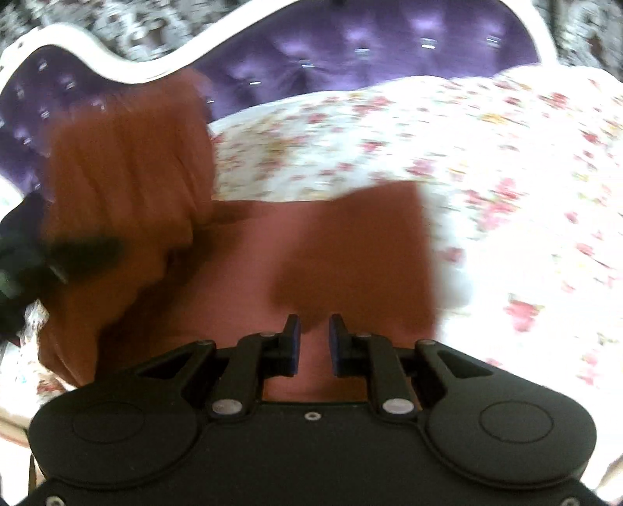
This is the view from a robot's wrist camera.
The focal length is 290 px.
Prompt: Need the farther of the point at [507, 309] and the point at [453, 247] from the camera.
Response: The point at [453, 247]

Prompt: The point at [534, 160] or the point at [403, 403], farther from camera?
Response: The point at [534, 160]

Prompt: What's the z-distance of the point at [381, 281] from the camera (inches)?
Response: 7.0 inches

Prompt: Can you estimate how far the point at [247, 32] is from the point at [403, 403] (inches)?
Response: 20.1 inches

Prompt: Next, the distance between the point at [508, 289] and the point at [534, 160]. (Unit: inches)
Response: 5.4 inches

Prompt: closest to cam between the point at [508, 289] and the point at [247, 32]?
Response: The point at [508, 289]

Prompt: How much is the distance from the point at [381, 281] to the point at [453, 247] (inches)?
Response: 2.3 inches

